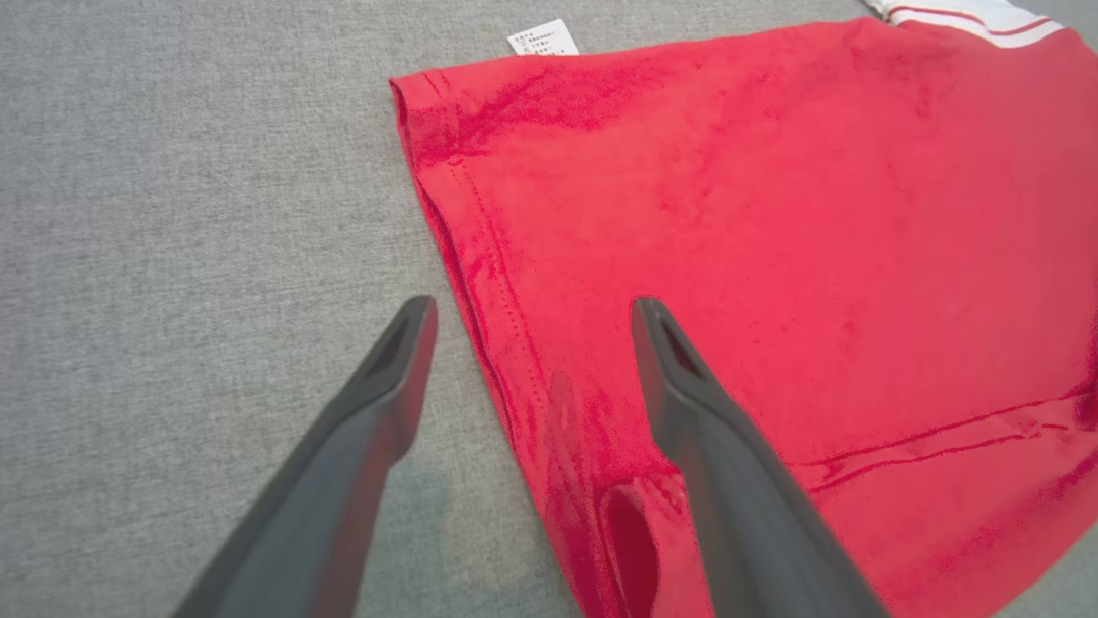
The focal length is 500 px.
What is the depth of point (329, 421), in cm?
7.4
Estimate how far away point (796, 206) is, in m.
0.203
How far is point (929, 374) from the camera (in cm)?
19.3
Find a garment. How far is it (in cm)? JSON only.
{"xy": [868, 185], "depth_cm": 21.5}
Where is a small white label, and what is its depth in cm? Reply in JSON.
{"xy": [544, 35], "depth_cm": 20.8}
